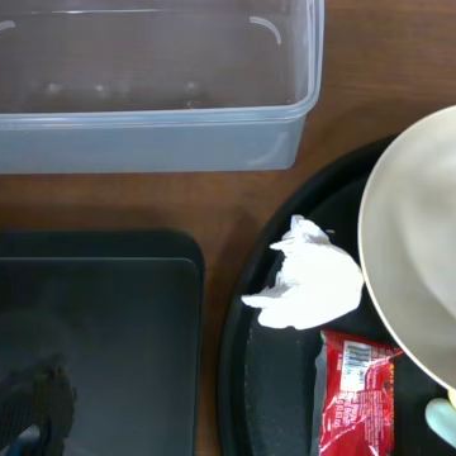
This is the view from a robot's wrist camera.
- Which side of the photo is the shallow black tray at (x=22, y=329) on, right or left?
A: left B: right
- A: left
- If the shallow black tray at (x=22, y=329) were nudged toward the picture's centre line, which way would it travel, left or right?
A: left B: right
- B: right
